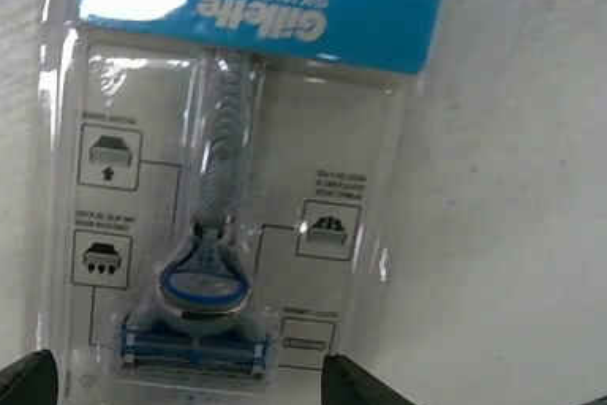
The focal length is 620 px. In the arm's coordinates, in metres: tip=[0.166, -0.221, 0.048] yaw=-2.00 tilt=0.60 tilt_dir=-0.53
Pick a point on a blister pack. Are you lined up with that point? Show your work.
Blister pack: pixel (234, 52)
Spot straight below the gripper: (188, 334)
Gap right in the image ≈ 0.010 m
Gap up in the image ≈ 0.072 m
Image right, in the arm's axes = (cos(yaw), sin(yaw)) = (cos(-2.00), sin(-2.00)) = (-0.416, -0.909)
Image up, in the arm's axes = (-sin(yaw), cos(yaw)) = (0.909, -0.416)
Move = gap right · image right + gap up · image up = 0.010 · (-0.416, -0.909) + 0.072 · (0.909, -0.416) = (0.061, -0.039) m
Target = tip + move = (0.166, -0.221) + (0.061, -0.039) = (0.227, -0.260) m
Distance to move = √(0.061² + (-0.039)²) = 0.072 m
Lined up (within 0.02 m)? 0.072 ≥ 0.02, so no
